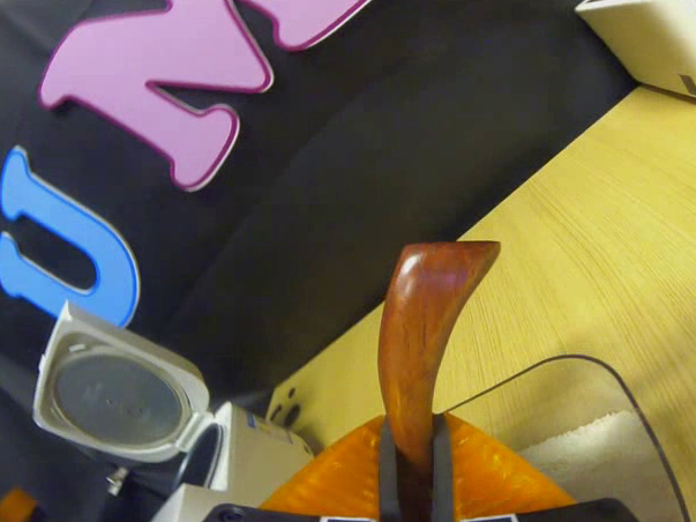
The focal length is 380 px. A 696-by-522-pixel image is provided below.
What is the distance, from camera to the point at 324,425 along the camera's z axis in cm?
51.8

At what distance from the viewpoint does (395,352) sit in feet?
0.348

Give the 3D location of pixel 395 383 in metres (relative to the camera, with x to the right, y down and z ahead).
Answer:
(0.014, 0.043, 0.108)

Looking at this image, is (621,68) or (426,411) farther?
(621,68)

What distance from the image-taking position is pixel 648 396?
170 millimetres

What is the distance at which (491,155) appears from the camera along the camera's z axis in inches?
17.18

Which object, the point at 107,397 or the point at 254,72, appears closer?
the point at 254,72

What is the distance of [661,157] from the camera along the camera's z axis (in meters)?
0.273

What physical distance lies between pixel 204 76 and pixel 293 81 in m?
0.099

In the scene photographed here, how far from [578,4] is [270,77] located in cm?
40.4

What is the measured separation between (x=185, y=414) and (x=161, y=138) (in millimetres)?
390

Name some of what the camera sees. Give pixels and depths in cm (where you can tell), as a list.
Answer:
- wooden spoon (419, 330): 10.2 cm
- desk (679, 262): 20.3 cm
- toaster (679, 31)
- open rice cooker (169, 446): 42.2 cm
- clear tray (585, 435)

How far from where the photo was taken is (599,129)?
0.399 metres

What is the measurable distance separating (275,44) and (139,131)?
0.618ft

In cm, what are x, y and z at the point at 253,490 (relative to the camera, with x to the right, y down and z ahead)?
(-9.1, 22.1, 25.2)

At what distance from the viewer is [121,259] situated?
1.487ft

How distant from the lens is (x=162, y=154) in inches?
14.82

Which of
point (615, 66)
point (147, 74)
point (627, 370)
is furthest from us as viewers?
point (615, 66)
